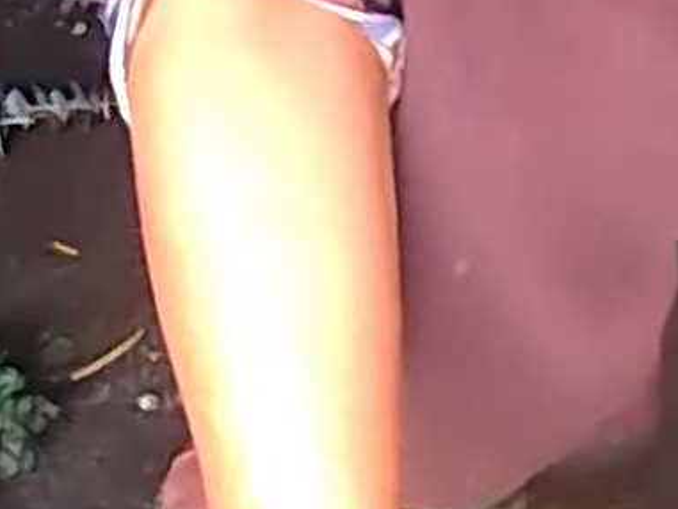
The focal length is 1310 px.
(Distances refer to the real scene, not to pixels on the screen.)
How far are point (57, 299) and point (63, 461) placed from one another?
0.106 meters

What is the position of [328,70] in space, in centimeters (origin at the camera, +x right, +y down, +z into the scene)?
(-0.3, -4.7, 33.4)

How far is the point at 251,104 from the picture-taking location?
325mm

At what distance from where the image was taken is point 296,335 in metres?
0.332

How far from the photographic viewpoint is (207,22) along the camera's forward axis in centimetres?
31.9

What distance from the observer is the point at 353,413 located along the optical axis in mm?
340

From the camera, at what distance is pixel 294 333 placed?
332mm

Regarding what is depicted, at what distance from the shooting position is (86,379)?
25.29 inches

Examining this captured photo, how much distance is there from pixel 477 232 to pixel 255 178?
9.2cm

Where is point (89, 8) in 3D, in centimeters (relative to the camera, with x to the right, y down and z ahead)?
(-17.6, -17.4, 91.9)

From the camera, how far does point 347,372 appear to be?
33.9cm

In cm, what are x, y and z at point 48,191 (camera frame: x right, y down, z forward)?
(-16.9, -3.7, 76.1)

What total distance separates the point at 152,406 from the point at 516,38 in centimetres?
34.2

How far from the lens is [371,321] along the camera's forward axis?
34.7 cm

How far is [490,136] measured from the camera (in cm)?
37.2
